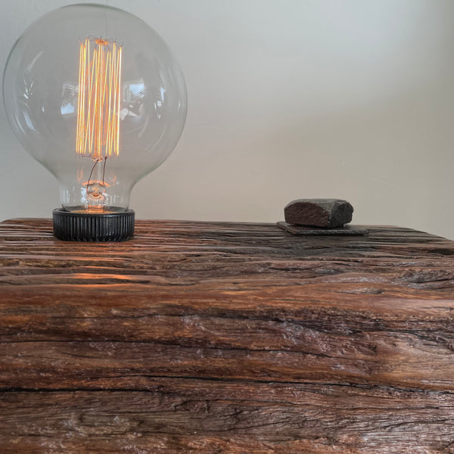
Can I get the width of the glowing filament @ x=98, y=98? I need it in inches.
1 inch
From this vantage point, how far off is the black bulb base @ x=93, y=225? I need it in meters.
0.46 meters
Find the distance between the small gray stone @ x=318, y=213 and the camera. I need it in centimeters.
54 centimeters
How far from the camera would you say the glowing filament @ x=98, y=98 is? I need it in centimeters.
48 centimeters
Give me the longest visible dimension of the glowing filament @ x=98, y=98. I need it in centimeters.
8 centimeters
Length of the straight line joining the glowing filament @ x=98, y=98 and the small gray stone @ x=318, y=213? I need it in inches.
7 inches
